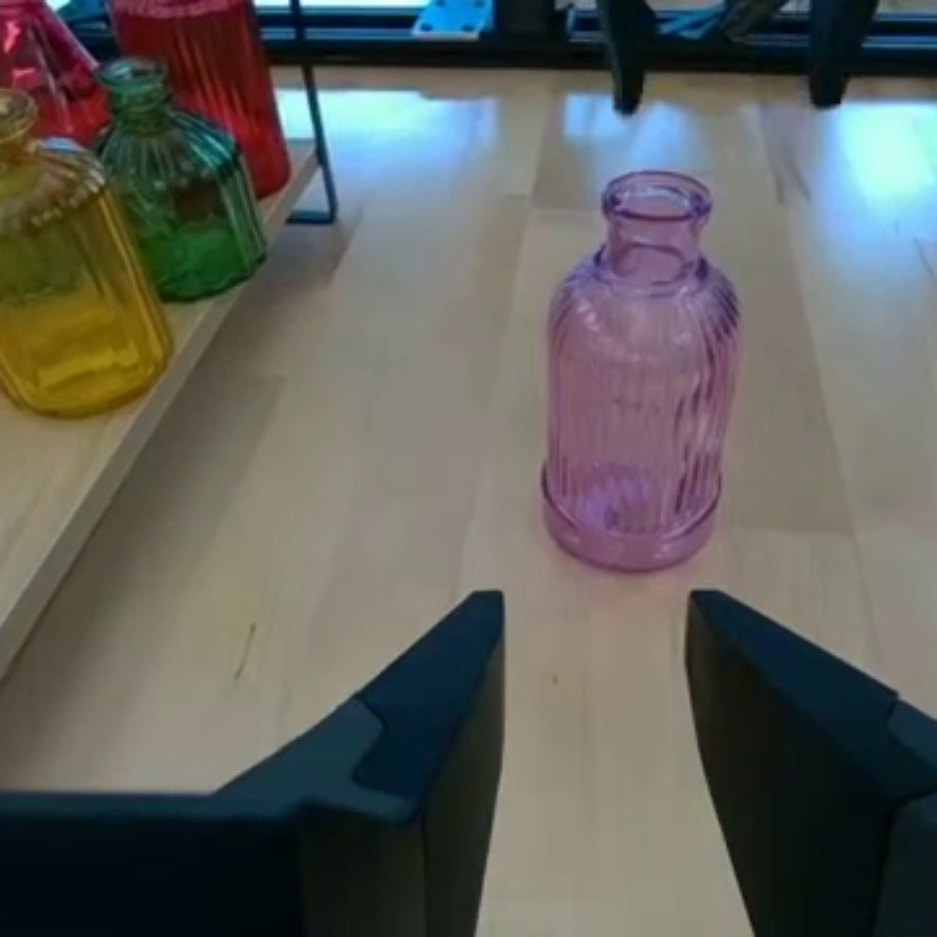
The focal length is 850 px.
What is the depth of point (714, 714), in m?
0.094
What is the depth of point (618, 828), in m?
0.238
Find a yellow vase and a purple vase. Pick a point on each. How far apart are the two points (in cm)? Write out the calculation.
Yellow vase: pixel (14, 209), depth ≈ 24.8 cm
Purple vase: pixel (644, 313), depth ≈ 24.1 cm
Gap across the image ≈ 18.9 cm
Depth gap = 24.8 − 24.1 = 0.7 cm
Distance = √(gap across the image² + depth gap²) = √(18.9² + 0.7²) = 18.9 cm
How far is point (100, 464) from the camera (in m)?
0.280
